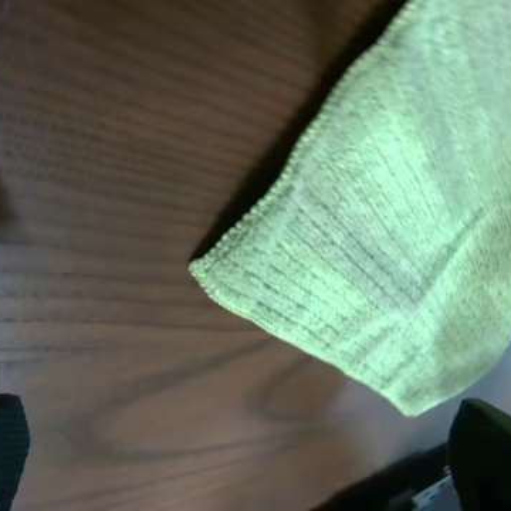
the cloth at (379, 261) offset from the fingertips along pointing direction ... 0.12 m
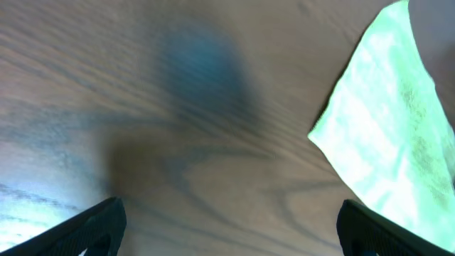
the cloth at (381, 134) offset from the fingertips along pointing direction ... 0.21 m
